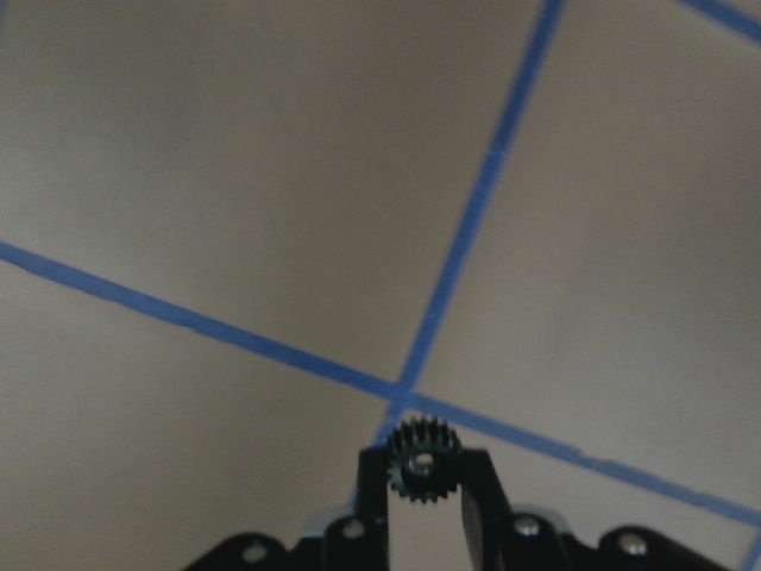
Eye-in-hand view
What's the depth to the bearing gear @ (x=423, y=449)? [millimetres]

152 millimetres

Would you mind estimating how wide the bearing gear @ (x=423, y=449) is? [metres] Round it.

0.02 metres

